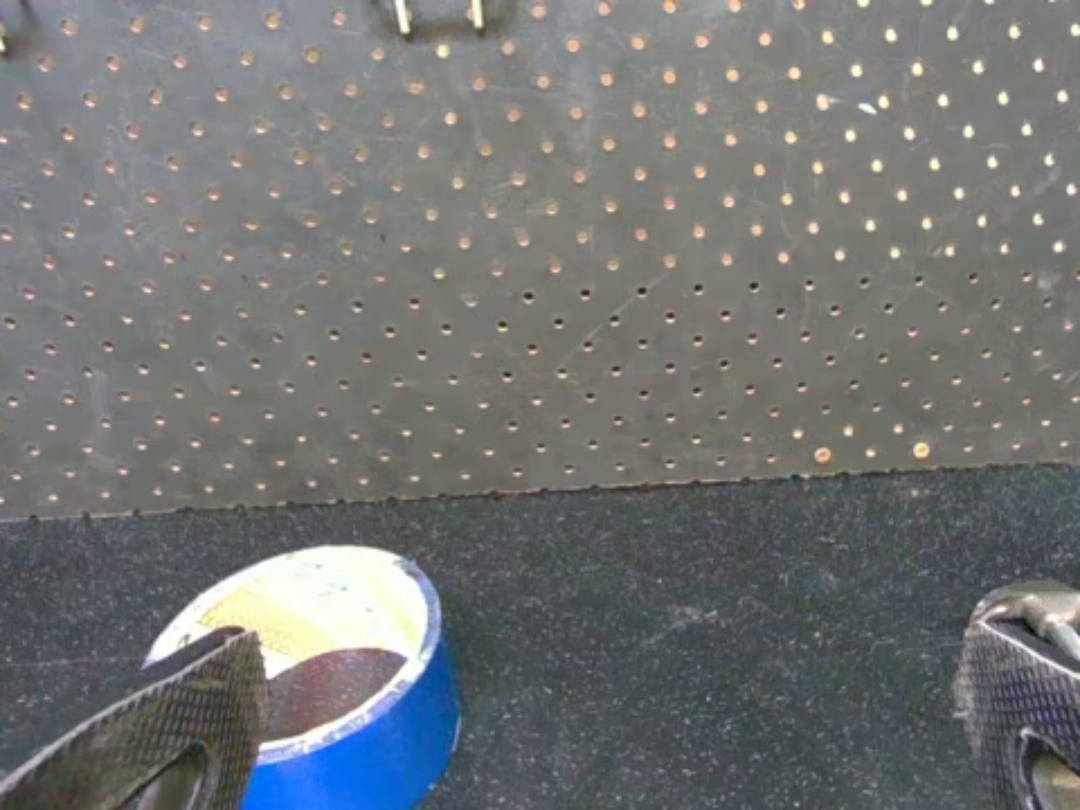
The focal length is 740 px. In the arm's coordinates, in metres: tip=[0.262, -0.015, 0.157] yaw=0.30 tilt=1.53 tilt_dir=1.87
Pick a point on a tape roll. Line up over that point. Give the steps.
Tape roll: at (327, 662)
Going straight down, the gripper lands: below the picture
Error right in the picture ≈ -0.119 m
Error up in the picture ≈ 0.127 m
Picture right, in the arm's axes = (cos(yaw), sin(yaw)) = (cos(0.30), sin(0.30)) = (0.955, 0.296)
Picture up, in the arm's axes = (-sin(yaw), cos(yaw)) = (-0.296, 0.955)
Move = error right * picture right + error up * picture up = -0.119 * (0.955, 0.296) + 0.127 * (-0.296, 0.955) = (-0.151, 0.086) m
Goal = tip + move = (0.262, -0.015) + (-0.151, 0.086) = (0.111, 0.071) m
Distance to move = sqrt((-0.151)^2 + 0.086^2) = 0.174 m
Lined up before moving (within 0.02 m)? 0.174 >= 0.02, so no
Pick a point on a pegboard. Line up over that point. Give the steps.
Pegboard: at (619, 248)
Going straight down, the gripper lands: below the picture
Error right in the picture ≈ -0.002 m
Error up in the picture ≈ 0.239 m
Picture right, in the arm's axes = (cos(yaw), sin(yaw)) = (cos(0.30), sin(0.30)) = (0.955, 0.296)
Picture up, in the arm's axes = (-sin(yaw), cos(yaw)) = (-0.296, 0.955)
Move = error right * picture right + error up * picture up = -0.002 * (0.955, 0.296) + 0.239 * (-0.296, 0.955) = (-0.073, 0.228) m
Goal = tip + move = (0.262, -0.015) + (-0.073, 0.228) = (0.189, 0.213) m
Distance to move = sqrt((-0.073)^2 + 0.228^2) = 0.239 m
Lined up before moving (within 0.02 m)? 0.239 >= 0.02, so no
